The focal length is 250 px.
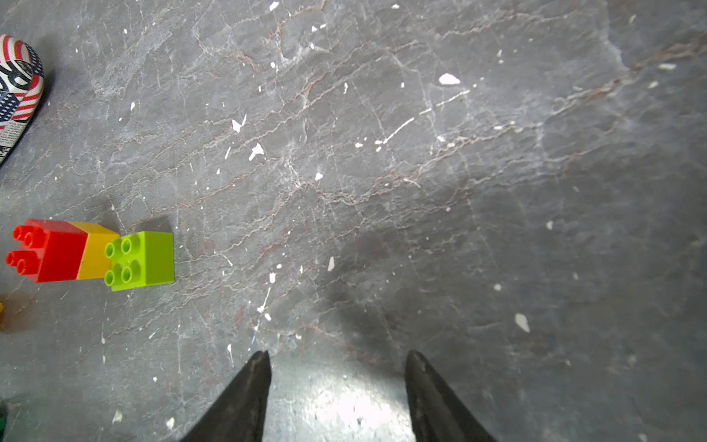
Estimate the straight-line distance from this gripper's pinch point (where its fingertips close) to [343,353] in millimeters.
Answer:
30

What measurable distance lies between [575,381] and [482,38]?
13.9cm

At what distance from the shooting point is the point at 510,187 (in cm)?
10.6

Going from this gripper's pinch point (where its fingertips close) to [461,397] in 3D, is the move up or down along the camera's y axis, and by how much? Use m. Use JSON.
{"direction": "down", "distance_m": 0.019}

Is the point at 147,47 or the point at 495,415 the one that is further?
the point at 147,47

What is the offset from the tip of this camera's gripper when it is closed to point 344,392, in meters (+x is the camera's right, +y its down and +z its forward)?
(0.001, 0.027, 0.026)

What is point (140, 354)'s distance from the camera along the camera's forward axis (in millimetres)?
170

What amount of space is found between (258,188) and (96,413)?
198mm

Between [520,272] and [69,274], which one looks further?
[69,274]

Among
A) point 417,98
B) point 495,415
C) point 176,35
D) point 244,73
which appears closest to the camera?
point 495,415

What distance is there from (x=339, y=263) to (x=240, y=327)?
0.071 m

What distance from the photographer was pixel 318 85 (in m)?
0.143

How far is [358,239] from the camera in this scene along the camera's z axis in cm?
12.6

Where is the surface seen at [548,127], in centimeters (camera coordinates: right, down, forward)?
(8.8, -3.7, 10.4)

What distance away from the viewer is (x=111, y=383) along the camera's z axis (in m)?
0.177

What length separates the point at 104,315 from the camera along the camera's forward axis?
18.7 cm

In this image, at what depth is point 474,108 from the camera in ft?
0.374

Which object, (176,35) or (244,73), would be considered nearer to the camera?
(244,73)

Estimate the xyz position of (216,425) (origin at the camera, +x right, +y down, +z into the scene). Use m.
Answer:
(-0.031, 0.048, 0.062)

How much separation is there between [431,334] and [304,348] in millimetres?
65

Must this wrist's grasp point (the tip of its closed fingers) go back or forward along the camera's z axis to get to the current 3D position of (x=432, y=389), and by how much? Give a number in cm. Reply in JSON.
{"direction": "back", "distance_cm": 2.3}

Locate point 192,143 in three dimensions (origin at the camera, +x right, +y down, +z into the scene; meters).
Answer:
(-0.102, -0.051, 0.172)

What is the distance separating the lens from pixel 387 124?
127 mm

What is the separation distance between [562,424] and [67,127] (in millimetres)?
394

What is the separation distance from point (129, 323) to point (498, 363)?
23.0 centimetres

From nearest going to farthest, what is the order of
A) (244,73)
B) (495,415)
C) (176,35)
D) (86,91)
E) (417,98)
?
1. (495,415)
2. (417,98)
3. (244,73)
4. (176,35)
5. (86,91)

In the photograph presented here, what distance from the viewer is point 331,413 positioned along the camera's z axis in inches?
4.82
